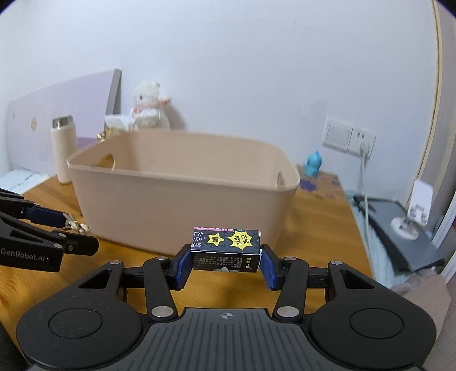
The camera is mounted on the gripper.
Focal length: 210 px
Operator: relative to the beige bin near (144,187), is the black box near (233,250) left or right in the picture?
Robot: Right.
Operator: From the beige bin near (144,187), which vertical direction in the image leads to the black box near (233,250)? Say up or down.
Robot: Down.
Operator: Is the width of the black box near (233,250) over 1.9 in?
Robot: No.
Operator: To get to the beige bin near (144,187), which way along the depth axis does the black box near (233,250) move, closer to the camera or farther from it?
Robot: Farther.
